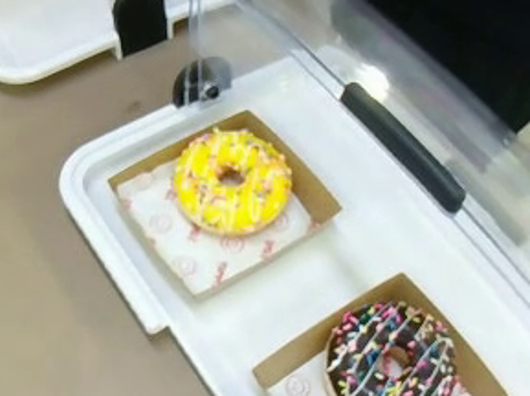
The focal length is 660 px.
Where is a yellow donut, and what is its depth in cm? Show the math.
Position in the image: (231, 180)
Opposite edges: (173, 183), (290, 183)
Apparent span = 290 - 173 = 117 px
Actual span ≈ 9.4 cm
Distance from the camera = focal length * actual span / apparent span = 660 * 9.4 / 117 = 53.0 cm
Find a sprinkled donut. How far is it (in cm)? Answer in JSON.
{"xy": [391, 351], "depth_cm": 44.8}
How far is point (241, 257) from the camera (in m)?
0.519
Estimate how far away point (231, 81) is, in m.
0.570
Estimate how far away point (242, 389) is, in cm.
46.1
